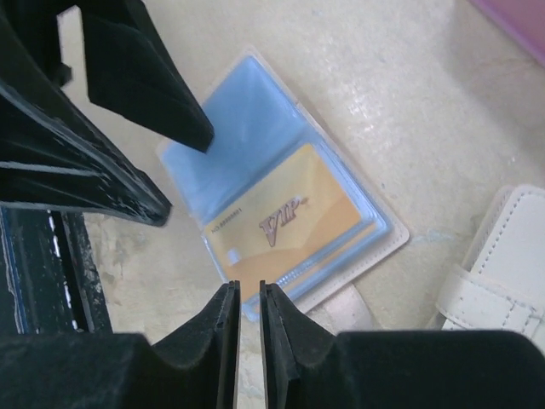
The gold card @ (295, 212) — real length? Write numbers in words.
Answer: Nine centimetres
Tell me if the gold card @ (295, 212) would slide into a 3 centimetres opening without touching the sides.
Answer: No
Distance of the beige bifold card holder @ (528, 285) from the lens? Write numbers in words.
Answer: Fourteen centimetres
